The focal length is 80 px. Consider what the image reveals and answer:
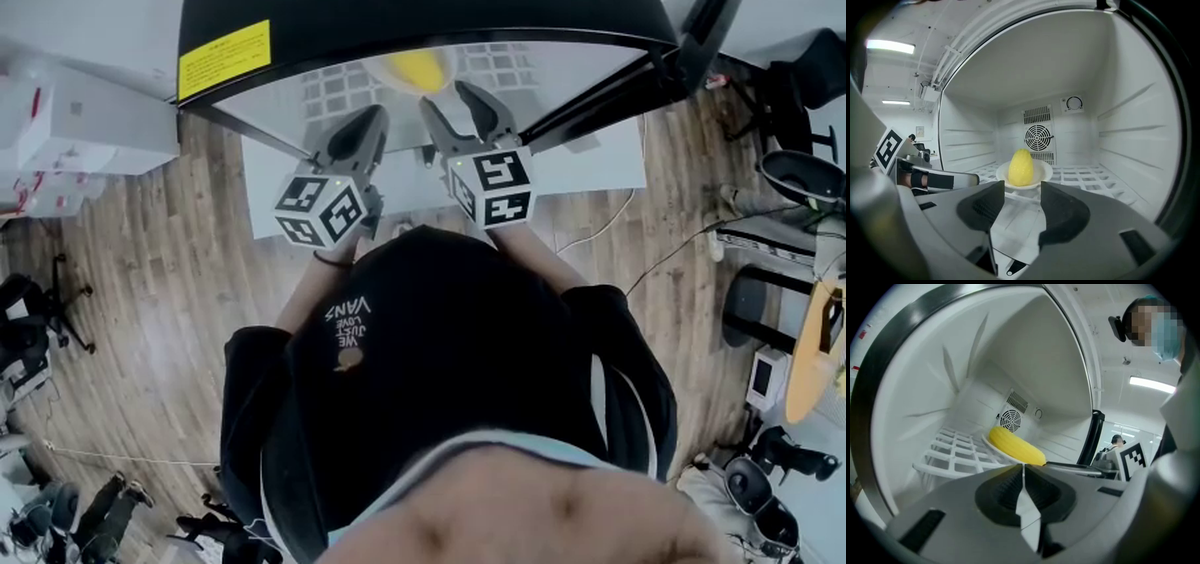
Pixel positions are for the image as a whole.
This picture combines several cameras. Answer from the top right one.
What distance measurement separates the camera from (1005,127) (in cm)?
31.4

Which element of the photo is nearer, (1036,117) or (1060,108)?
(1060,108)

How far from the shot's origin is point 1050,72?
14.4 cm

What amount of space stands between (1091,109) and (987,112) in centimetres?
34.4

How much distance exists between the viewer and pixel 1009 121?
0.997 ft

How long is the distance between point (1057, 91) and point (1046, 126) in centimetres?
11.2

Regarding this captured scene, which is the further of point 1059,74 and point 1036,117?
point 1036,117

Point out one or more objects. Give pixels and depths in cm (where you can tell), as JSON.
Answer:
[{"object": "fan grille", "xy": [1038, 136], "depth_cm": 25.4}, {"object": "white wire shelf", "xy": [1090, 177]}, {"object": "yellow corn cob", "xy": [1021, 167]}, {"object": "open white fridge", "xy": [1133, 137]}, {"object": "small white plate", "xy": [1043, 174]}]

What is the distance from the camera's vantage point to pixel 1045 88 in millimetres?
206

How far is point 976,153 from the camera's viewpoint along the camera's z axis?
24.9 centimetres

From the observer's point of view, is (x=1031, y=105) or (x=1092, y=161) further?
(x=1031, y=105)

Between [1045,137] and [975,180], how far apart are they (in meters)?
0.21

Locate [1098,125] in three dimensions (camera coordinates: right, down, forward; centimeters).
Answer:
(19.6, -3.6, 16.8)

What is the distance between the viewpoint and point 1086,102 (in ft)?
0.62

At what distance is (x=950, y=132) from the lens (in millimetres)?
180

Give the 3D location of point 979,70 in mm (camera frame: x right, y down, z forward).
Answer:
(-86, -140, 125)

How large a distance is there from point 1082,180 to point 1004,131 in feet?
0.94

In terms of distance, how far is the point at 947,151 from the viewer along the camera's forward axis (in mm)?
169
